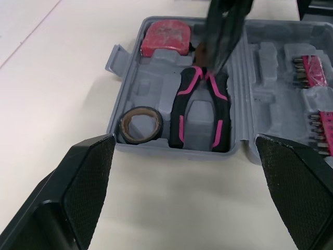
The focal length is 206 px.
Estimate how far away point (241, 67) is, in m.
0.227
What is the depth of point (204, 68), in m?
0.226
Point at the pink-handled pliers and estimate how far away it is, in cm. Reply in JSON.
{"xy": [222, 112], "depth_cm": 19.6}
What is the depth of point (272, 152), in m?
0.086
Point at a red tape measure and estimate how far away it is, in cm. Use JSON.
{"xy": [166, 38], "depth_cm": 25.6}
